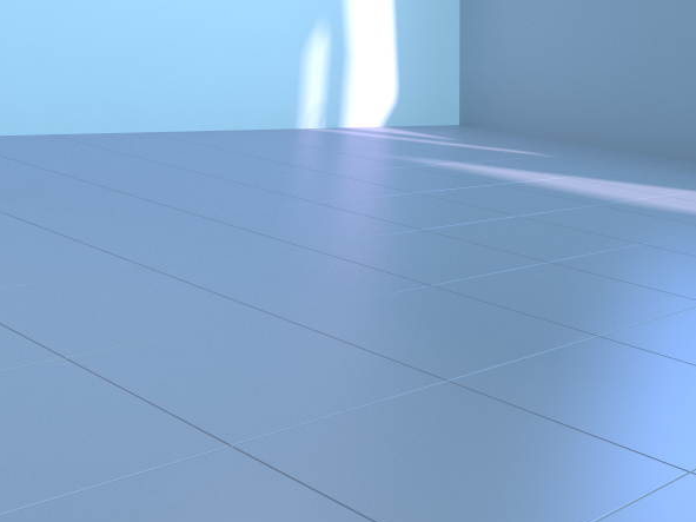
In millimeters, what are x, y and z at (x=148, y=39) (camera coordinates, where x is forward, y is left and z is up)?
(3764, 719, 798)

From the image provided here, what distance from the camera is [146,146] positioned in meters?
3.47

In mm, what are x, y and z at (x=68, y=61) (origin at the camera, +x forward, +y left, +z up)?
(3569, 959, 684)

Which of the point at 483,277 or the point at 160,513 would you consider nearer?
the point at 160,513

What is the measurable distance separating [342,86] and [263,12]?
1.73ft

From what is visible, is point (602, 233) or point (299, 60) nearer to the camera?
point (602, 233)

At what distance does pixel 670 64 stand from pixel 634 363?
116 inches

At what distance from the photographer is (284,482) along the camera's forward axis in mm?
1086

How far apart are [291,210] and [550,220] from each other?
0.67 metres

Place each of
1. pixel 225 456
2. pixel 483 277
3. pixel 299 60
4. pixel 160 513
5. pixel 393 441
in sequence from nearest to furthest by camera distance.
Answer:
pixel 160 513, pixel 225 456, pixel 393 441, pixel 483 277, pixel 299 60

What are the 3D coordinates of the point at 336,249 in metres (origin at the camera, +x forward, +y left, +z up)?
(2.19, 0.03, 0.02)

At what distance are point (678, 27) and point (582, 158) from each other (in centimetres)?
68

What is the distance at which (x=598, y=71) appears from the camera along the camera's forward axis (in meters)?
4.48

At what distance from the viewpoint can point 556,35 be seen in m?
4.60

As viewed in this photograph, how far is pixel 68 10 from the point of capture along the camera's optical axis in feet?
11.6

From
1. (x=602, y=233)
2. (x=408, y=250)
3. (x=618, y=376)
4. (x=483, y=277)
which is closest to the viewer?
(x=618, y=376)

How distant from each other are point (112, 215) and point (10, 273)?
0.57 metres

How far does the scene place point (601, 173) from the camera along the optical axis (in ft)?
12.1

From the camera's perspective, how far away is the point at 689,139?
13.9 feet

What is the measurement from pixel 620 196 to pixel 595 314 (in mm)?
1446

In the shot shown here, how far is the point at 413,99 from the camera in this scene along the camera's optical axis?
4768 millimetres

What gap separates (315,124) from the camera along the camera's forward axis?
4.39 meters

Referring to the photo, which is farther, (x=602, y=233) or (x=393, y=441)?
(x=602, y=233)
